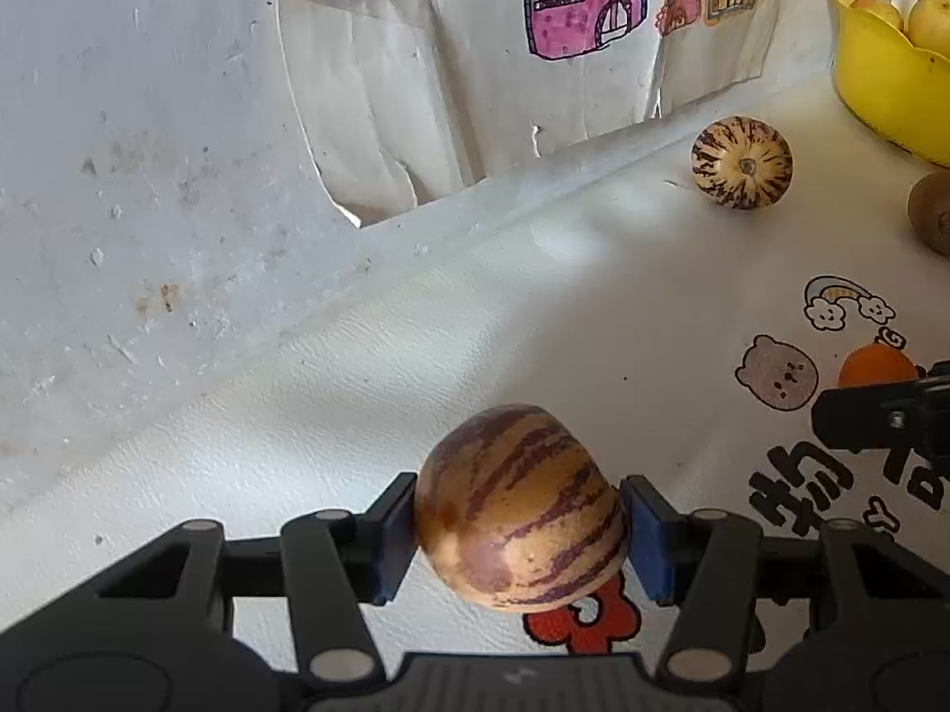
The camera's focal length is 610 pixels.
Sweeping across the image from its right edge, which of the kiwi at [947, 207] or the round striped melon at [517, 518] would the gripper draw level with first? The kiwi
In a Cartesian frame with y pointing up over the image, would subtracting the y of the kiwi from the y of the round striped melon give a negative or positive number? Negative
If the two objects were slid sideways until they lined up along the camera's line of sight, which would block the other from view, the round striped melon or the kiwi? The round striped melon
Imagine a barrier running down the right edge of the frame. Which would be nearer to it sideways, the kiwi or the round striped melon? The kiwi
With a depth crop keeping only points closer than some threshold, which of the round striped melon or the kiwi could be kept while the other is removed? The round striped melon
